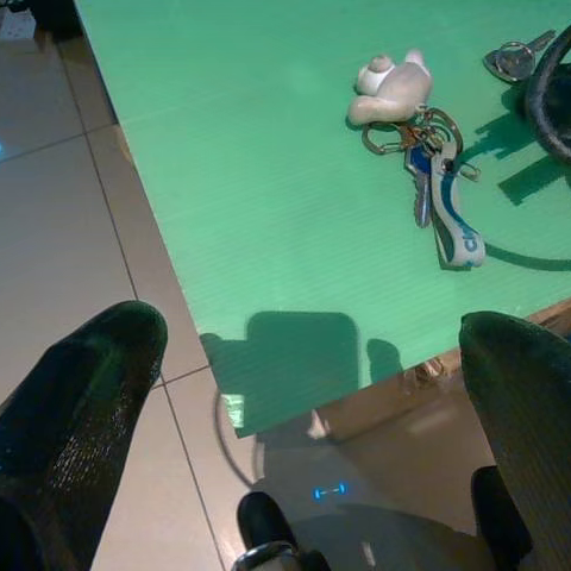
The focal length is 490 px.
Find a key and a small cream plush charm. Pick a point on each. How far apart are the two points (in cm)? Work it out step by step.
Key: pixel (418, 161), depth ≈ 24.9 cm
Small cream plush charm: pixel (394, 89), depth ≈ 24.7 cm
Gap across the image ≈ 3.9 cm
Depth gap = 24.9 - 24.7 = 0.2 cm
Straight-line distance = sqrt(gap across the image^2 + depth gap^2) = sqrt(3.9^2 + 0.2^2) = 3.9 cm
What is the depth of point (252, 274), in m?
0.23
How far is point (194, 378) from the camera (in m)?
0.78
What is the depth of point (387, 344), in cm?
21.5
